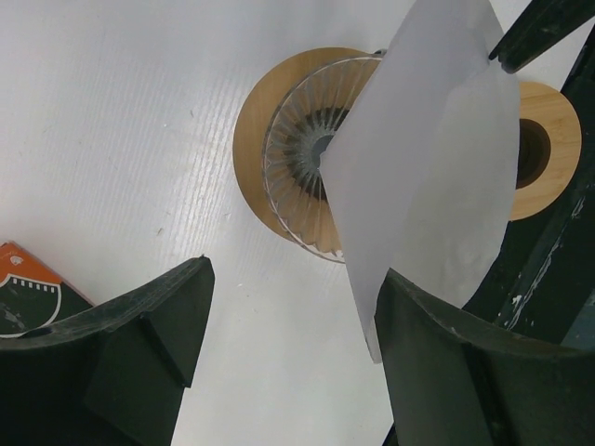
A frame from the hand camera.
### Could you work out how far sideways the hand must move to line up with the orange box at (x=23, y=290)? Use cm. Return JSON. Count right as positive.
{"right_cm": -22.0}

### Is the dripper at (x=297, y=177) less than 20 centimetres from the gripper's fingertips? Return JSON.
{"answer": true}

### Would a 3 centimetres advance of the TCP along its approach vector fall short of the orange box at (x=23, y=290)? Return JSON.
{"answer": true}

